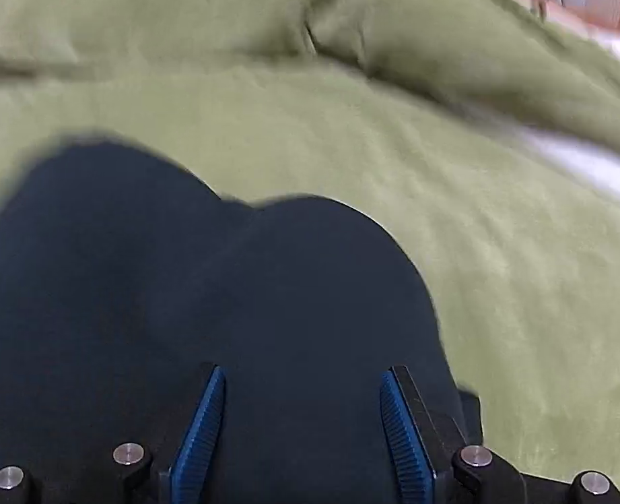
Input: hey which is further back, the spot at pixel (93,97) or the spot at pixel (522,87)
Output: spot at pixel (93,97)
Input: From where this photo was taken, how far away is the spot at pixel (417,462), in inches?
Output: 3.1
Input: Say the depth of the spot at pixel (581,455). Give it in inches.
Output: 6.2
